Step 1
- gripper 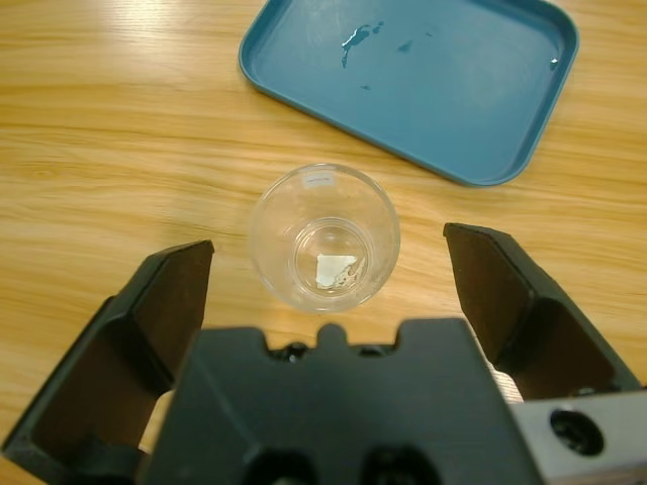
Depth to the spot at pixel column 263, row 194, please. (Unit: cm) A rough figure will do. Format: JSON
{"result_cm": 23}

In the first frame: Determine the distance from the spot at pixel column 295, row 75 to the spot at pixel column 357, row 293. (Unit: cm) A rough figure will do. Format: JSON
{"result_cm": 18}

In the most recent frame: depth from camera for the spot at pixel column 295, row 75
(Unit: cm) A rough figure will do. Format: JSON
{"result_cm": 24}

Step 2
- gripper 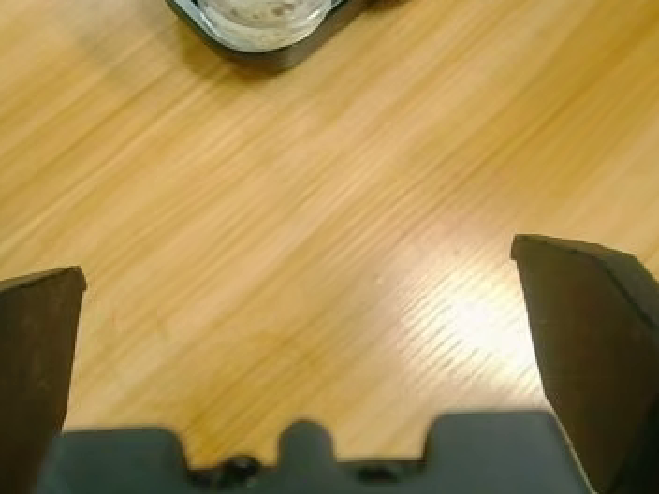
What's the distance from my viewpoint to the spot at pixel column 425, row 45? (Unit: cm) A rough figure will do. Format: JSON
{"result_cm": 31}

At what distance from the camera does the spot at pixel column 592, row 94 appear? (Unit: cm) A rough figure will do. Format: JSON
{"result_cm": 31}

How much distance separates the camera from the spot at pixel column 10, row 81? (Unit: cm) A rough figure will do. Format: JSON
{"result_cm": 28}

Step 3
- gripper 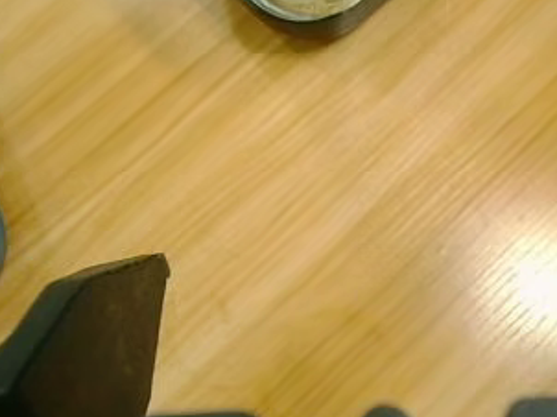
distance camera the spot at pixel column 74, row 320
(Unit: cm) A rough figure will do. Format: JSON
{"result_cm": 9}

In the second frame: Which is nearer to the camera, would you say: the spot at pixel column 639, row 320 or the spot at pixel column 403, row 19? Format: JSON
{"result": "spot at pixel column 639, row 320"}

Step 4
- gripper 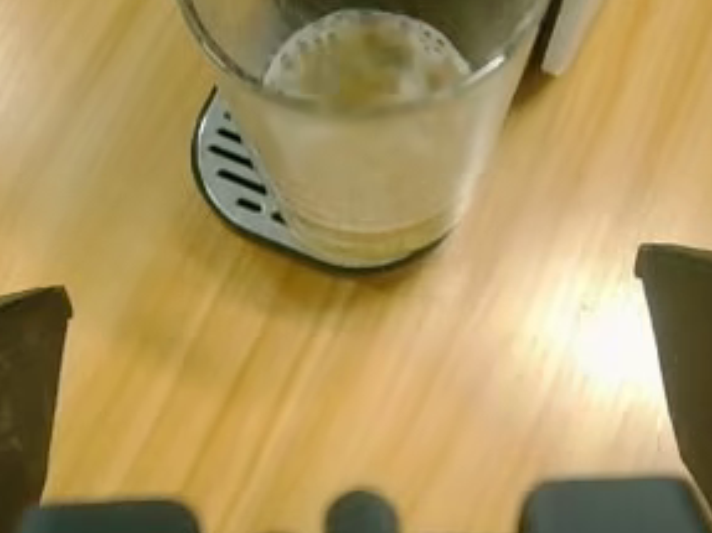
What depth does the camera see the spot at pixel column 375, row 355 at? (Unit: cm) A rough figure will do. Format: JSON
{"result_cm": 23}

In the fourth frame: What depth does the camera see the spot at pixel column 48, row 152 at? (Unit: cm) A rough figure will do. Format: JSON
{"result_cm": 26}

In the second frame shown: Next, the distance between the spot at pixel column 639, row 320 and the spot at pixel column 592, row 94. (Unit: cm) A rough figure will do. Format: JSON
{"result_cm": 26}

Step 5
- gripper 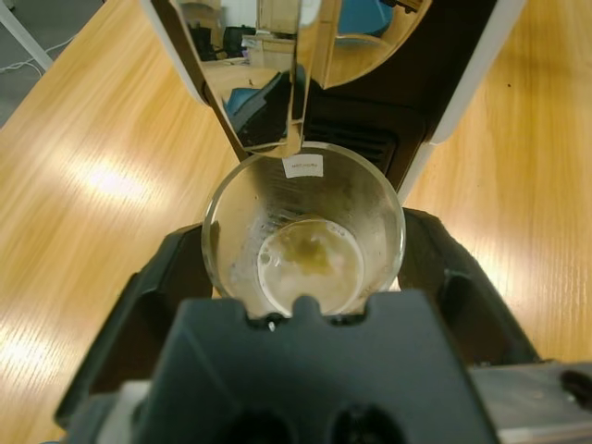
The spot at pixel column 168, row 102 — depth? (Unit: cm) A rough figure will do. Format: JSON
{"result_cm": 28}

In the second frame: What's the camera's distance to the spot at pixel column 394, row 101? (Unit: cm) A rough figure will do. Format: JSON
{"result_cm": 30}

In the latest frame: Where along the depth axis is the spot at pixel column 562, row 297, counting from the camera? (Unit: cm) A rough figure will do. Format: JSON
{"result_cm": 18}

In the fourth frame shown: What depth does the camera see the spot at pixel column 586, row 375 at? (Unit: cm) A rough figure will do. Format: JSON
{"result_cm": 22}

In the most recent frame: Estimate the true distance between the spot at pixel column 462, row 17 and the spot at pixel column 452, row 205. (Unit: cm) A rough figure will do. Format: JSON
{"result_cm": 17}

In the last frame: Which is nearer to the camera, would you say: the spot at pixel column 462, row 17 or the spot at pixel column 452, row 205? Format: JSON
{"result": "spot at pixel column 462, row 17"}

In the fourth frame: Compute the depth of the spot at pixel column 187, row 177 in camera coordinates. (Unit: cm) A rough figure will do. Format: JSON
{"result_cm": 25}

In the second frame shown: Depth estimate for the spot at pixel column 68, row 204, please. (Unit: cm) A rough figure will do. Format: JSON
{"result_cm": 26}

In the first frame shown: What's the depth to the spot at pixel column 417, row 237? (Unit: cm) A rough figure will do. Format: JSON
{"result_cm": 22}

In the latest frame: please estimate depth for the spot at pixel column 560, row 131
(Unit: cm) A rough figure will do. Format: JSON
{"result_cm": 23}

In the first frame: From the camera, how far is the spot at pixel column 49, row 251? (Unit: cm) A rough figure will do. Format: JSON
{"result_cm": 24}

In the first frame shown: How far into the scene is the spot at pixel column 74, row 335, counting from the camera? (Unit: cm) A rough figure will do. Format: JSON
{"result_cm": 23}

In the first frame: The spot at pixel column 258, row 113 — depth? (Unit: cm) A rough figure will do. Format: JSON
{"result_cm": 24}

